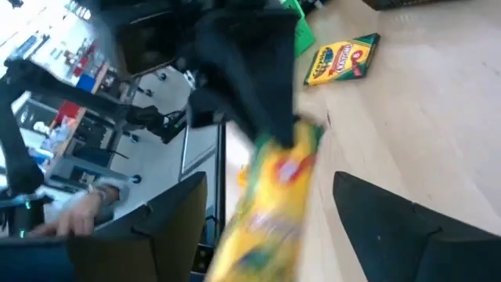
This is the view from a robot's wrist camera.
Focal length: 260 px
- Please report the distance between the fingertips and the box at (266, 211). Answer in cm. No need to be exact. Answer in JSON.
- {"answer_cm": 2}
